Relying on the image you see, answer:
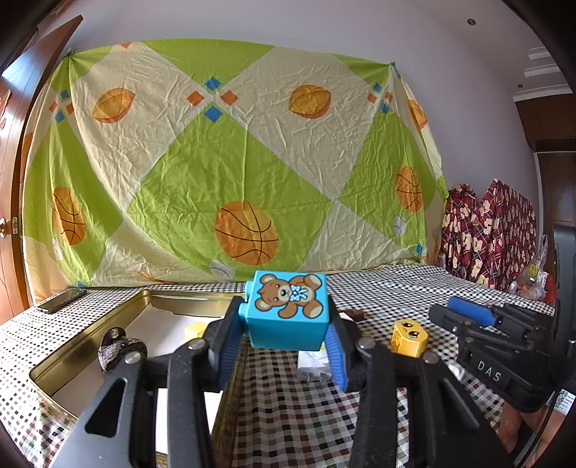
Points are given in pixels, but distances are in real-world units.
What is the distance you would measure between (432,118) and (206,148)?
2.938 feet

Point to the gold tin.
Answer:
(86, 338)

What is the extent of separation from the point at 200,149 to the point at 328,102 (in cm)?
39.3

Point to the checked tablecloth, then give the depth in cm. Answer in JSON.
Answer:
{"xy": [288, 414], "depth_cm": 15.3}

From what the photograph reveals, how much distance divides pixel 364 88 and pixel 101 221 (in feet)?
2.943

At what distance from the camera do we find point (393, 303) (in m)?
0.393

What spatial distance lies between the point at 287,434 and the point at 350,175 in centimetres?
60.5

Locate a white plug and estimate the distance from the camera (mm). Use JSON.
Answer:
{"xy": [313, 364], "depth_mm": 196}

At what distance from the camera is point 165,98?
41.7 centimetres

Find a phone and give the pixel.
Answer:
(61, 299)

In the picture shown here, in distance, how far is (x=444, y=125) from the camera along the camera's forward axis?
0.674 meters

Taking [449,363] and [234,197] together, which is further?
[234,197]

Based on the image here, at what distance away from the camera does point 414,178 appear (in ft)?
2.088

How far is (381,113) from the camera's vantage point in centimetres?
59.0

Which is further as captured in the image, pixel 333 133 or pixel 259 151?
pixel 333 133

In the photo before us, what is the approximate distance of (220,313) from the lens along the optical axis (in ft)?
1.128

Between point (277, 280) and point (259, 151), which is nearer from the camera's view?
point (277, 280)

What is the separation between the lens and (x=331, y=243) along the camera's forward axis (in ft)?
1.934

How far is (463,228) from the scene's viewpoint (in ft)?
2.175

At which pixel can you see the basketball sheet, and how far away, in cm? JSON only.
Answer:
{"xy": [216, 162], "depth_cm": 48.1}

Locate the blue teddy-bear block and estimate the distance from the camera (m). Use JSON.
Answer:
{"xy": [292, 299], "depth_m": 0.102}

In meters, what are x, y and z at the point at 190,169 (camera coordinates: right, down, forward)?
(-0.214, -0.180, 0.464)

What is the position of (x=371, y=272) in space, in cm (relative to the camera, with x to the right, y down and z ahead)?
(26.3, 7.7, 60.5)
